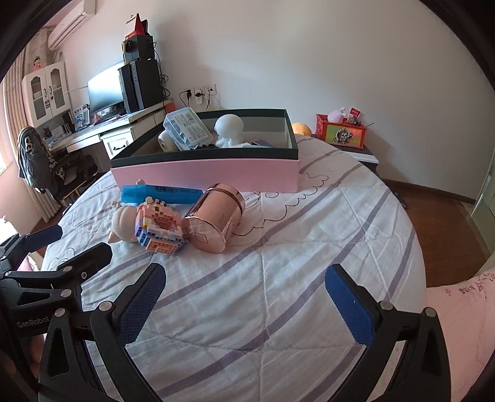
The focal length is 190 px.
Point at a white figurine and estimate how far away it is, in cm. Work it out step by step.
Location: (229, 126)
Endpoints: (215, 131), (243, 130)
Size in pixels = √((243 − 215)² + (131 − 130)²) = 28 px
Physical size ≈ 4.5 cm
Depth = focal length × physical size ÷ size in pixels = 190 × 4.5 ÷ 28 = 30.5 cm
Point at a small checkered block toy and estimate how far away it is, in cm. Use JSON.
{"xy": [158, 231], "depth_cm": 15.7}
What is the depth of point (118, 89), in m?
1.031
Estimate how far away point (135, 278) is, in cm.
14.9
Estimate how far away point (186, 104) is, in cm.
123.3
